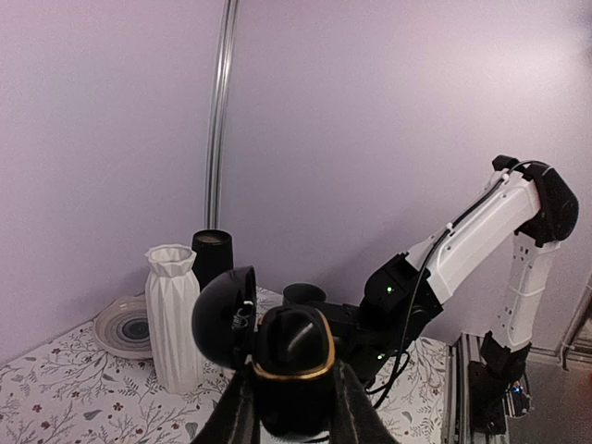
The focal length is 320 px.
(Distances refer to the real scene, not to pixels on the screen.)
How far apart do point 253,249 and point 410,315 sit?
0.614 metres

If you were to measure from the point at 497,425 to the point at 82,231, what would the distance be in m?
0.843

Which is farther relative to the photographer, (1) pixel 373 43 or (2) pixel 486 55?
(1) pixel 373 43

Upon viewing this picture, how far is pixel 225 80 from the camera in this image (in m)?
0.781

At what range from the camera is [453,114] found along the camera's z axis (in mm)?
588

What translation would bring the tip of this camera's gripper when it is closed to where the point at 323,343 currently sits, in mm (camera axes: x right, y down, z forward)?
(8, -19, -16)

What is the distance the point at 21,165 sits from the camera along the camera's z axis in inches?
15.02

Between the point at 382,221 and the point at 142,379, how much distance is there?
59.1cm

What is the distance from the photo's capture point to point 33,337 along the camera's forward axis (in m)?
0.434

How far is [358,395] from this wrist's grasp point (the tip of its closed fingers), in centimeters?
3.0

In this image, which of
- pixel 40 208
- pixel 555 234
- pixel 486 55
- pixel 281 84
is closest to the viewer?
pixel 555 234

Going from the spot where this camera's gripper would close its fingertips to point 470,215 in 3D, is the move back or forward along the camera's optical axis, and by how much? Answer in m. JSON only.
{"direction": "forward", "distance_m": 0.229}

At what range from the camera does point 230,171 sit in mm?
846

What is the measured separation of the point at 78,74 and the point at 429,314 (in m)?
0.654

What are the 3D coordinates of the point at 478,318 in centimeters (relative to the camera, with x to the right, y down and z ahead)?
(45.1, 24.5, 65.1)

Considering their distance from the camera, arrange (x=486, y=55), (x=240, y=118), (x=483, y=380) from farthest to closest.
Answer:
(x=240, y=118) → (x=486, y=55) → (x=483, y=380)

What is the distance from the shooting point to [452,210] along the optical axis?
0.632m

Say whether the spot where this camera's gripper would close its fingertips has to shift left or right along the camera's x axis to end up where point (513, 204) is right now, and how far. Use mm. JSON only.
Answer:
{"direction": "right", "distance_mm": 252}

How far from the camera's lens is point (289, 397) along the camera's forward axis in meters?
0.073

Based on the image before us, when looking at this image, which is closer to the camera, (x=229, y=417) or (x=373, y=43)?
(x=229, y=417)

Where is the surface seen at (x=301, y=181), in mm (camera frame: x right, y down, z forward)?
(19, -88, 768)

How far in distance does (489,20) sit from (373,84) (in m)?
0.315

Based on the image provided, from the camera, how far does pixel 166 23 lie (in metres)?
0.575

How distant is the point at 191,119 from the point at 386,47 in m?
0.499

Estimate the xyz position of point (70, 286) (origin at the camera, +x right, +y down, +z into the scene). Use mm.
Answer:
(-443, 136, 512)

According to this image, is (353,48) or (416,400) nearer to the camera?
(416,400)

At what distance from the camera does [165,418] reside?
383 millimetres
